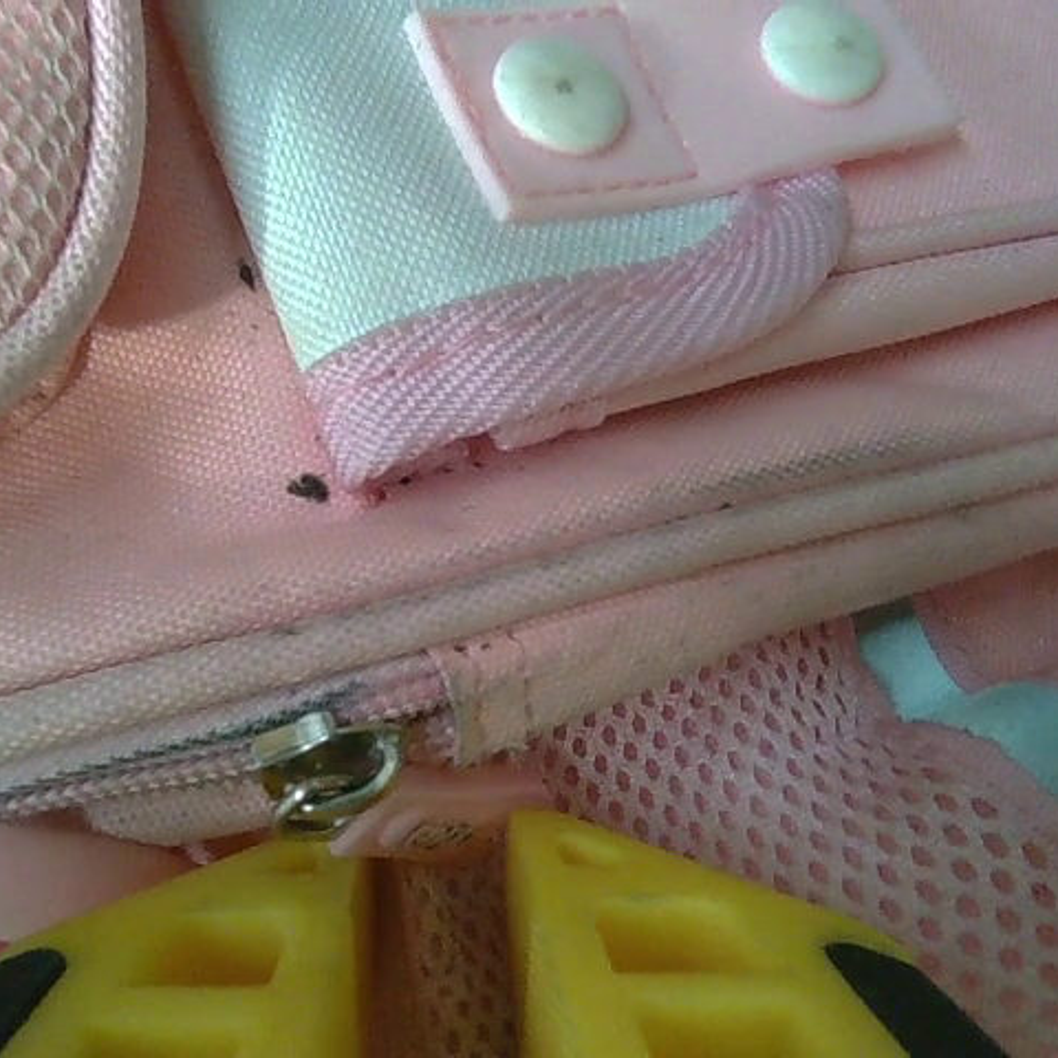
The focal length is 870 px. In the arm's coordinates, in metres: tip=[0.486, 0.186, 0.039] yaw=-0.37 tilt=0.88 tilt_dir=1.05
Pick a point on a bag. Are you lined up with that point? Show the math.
Bag: pixel (49, 611)
Spot straight below the gripper: (437, 859)
Gap right in the image ≈ -0.039 m
Gap up in the image ≈ 0.021 m
Image right, in the arm's axes = (cos(yaw), sin(yaw)) = (cos(-0.37), sin(-0.37)) = (0.932, -0.362)
Image up, in the arm's axes = (-sin(yaw), cos(yaw)) = (0.362, 0.932)
Move = gap right · image right + gap up · image up = -0.039 · (0.932, -0.362) + 0.021 · (0.362, 0.932) = (-0.029, 0.034) m
Target = tip + move = (0.486, 0.186) + (-0.029, 0.034) = (0.457, 0.220) m
Length of the move = √((-0.029)² + 0.034²) = 0.045 m
Lined up (within 0.02 m)? 0.045 ≥ 0.02, so no
